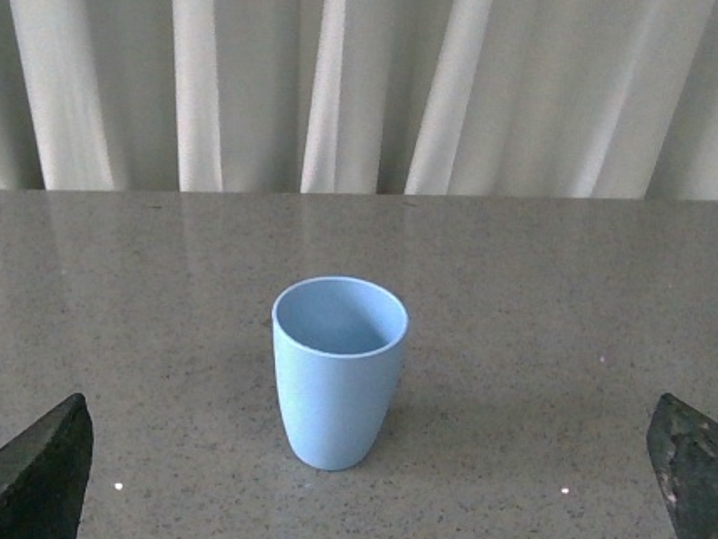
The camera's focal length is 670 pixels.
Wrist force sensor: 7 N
What distance separates the spot at (425, 345) from the camera, in centimeters? Leave out the unit. Answer: 53.0
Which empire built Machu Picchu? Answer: Machu Picchu was built by the Inca Empire.
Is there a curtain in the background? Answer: Yes, there is.
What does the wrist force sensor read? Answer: The wrist force sensor reads 7 N.
Depth estimate for the spot at (502, 81), please. (in centimeters) Leave out the unit. Answer: 69.2
Give me the range from the camera to the blue cup seen at (339, 368). (in centimeters) Leave out the unit. Answer: 35.6
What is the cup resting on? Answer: The cup is on a speckled grey-brown surface.
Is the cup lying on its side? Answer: No, it's upright.
